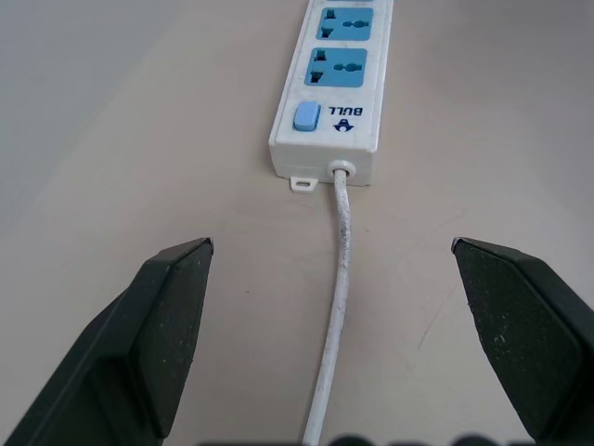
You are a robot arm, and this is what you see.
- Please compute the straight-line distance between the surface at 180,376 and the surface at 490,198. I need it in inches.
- about 7.2 in
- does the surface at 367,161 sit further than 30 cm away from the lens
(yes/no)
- no
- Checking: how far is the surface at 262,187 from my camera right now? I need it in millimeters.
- about 220 mm
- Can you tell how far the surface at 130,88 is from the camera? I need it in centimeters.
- about 28.1 cm
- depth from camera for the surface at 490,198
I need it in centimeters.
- about 19.8 cm
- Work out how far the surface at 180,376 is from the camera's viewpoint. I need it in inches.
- about 3.0 in
